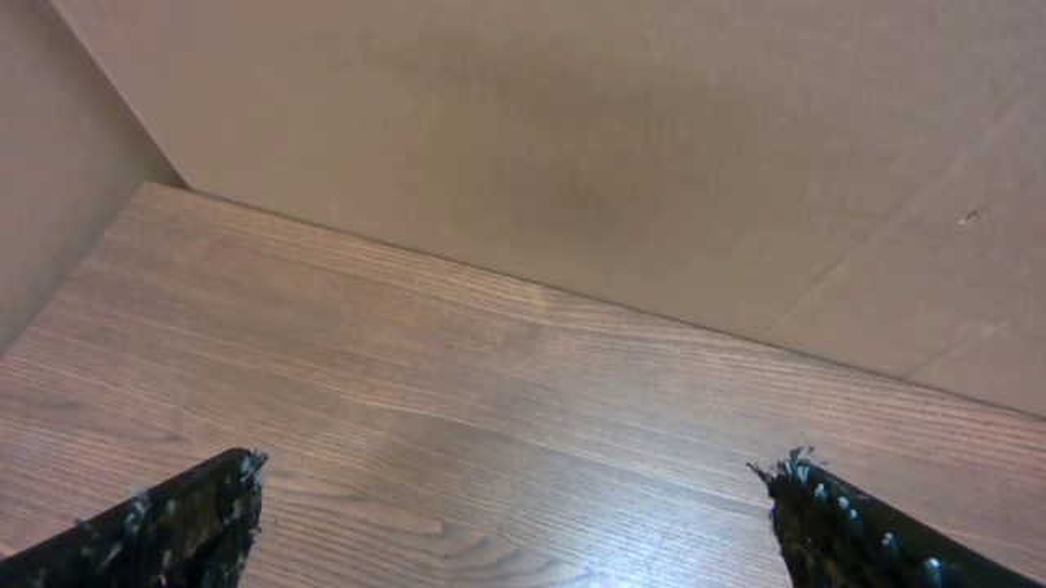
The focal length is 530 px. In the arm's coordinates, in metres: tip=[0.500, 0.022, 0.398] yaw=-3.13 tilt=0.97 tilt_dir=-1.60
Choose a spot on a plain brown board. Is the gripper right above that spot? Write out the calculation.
Plain brown board: pixel (659, 154)
Going straight down, the gripper lands at: (495, 567)
Offset right in the image ≈ 0.106 m
Offset up in the image ≈ 0.258 m
Image right, in the arm's axes = (cos(yaw), sin(yaw)) = (cos(-3.13), sin(-3.13)) = (-1.000, -0.012)
Image up, in the arm's axes = (-sin(yaw), cos(yaw)) = (0.012, -1.000)
Move = offset right × image right + offset up × image up = 0.106 × (-1.000, -0.012) + 0.258 × (0.012, -1.000) = (-0.103, -0.259) m
Target = tip + move = (0.500, 0.022) + (-0.103, -0.259) = (0.397, -0.237) m
Length of the move = √((-0.103)² + (-0.259)²) = 0.279 m
Lined up (within 0.02 m)? 0.279 ≥ 0.02, so no
